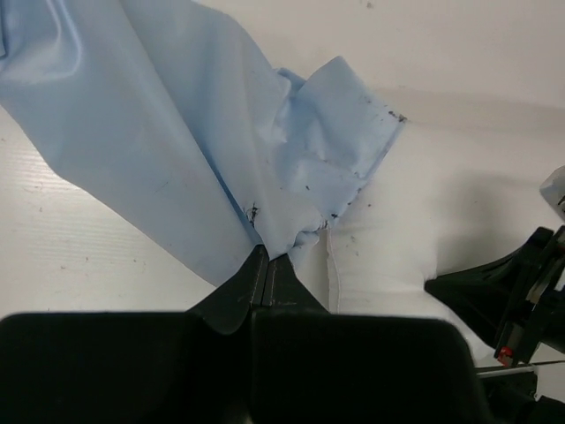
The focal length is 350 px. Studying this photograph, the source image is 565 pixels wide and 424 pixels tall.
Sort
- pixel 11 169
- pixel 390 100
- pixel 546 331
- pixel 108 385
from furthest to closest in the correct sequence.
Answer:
pixel 390 100 → pixel 11 169 → pixel 546 331 → pixel 108 385

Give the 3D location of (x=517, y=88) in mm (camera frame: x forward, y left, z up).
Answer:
(584, -401, 215)

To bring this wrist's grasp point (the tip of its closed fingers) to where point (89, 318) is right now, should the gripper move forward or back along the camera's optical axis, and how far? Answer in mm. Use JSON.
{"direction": "back", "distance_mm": 116}

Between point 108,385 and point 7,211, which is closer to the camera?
point 108,385

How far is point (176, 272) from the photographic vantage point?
1.409 feet

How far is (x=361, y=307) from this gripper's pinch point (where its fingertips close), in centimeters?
23.7

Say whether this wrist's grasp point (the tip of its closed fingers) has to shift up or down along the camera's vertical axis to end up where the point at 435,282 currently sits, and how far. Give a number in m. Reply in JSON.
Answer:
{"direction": "down", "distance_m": 0.048}

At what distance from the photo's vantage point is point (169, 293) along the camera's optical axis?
429 mm

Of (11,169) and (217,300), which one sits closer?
(217,300)

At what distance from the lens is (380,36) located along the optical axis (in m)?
0.495

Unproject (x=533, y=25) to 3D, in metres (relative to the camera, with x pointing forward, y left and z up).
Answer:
(0.580, -0.424, 0.321)

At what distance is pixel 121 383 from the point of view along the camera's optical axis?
0.030 m

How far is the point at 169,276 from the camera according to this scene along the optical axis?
1.403 feet

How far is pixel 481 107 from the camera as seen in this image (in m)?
0.563

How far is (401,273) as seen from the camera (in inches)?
13.64

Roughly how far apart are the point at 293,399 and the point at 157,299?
1.424ft

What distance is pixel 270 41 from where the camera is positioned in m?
0.446

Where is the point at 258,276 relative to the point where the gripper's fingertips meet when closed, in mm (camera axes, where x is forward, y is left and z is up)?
(-44, 1, -2)

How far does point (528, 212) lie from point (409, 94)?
248 mm

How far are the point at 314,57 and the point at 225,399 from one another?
0.479m

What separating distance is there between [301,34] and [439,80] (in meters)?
0.231

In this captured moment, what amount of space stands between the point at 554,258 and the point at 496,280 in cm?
4.3

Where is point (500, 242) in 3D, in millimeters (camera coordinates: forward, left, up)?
(352, -223, -28)

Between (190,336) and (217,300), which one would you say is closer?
(190,336)

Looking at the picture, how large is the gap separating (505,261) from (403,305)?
11.0 centimetres

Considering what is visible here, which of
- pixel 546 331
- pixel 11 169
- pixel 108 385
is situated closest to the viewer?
pixel 108 385

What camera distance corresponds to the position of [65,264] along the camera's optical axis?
0.391 m
